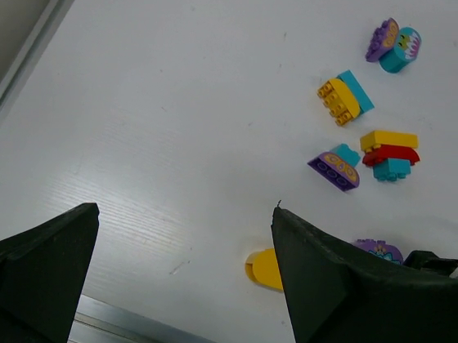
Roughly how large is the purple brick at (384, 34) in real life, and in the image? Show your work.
Physical size ≈ 6.5 cm
Edges: (375, 61), (391, 18)
Size in pixels = sqrt((391 - 375)^2 + (61 - 18)^2) = 46 px
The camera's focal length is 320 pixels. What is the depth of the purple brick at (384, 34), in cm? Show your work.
Depth = focal length * physical size / size in pixels = 320 * 6.5 / 46 = 45.2 cm
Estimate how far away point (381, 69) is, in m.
0.489
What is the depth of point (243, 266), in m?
0.387
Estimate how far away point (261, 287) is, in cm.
38.5
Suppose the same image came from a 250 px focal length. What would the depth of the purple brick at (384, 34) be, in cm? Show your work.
Depth = focal length * physical size / size in pixels = 250 * 6.5 / 46 = 35.3 cm
